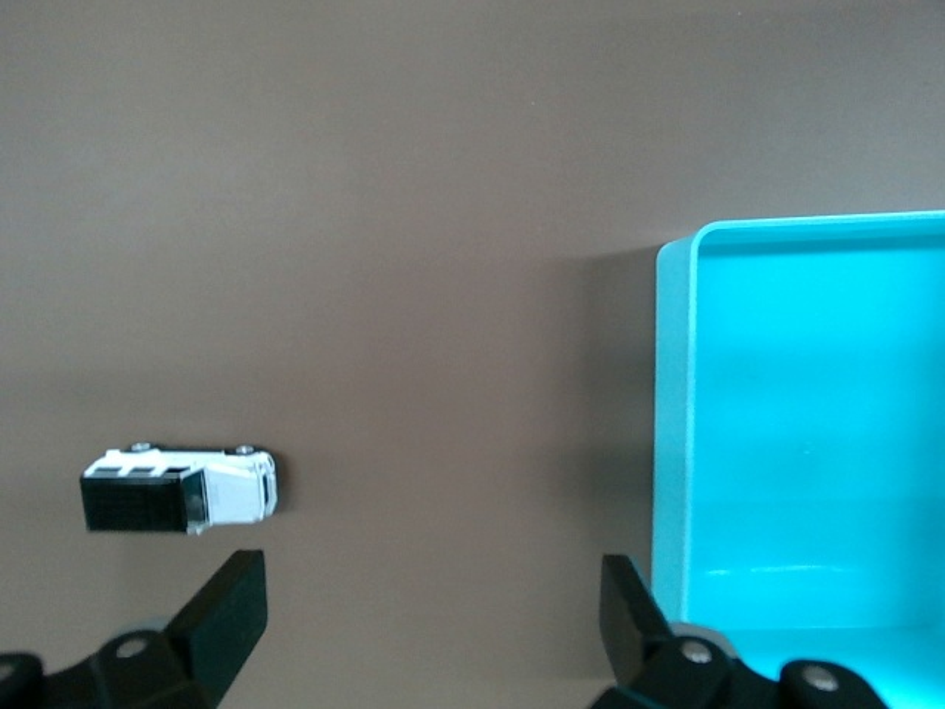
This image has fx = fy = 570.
Query: I need to line up with the turquoise bin at (799,486). How far sideways? No need to be exact.
Result: right by 255 mm
Query: Ignoring left-right and up-down, how far ahead of the fingers along the gripper's axis is the turquoise bin at (799,486)? No need to be exact.
Result: 252 mm
